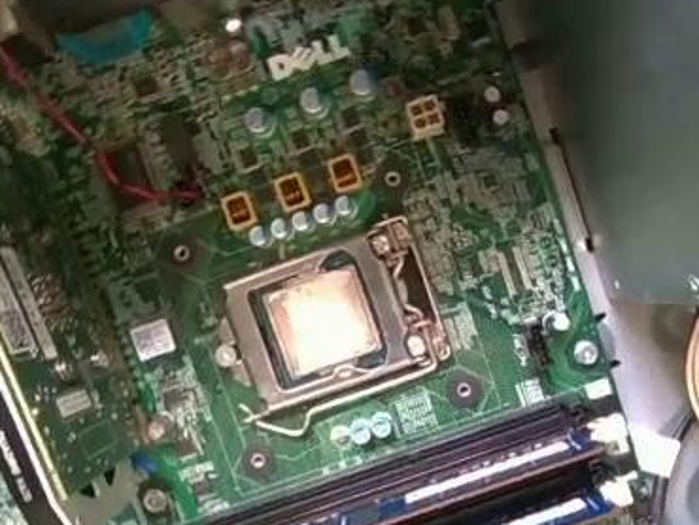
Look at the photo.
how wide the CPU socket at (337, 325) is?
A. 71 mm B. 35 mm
A.
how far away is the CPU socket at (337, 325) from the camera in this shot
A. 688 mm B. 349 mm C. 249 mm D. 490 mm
C.
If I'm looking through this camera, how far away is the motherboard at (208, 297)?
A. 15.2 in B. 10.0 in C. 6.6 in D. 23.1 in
B.
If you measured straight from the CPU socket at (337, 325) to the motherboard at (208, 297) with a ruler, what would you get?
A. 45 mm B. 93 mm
A.
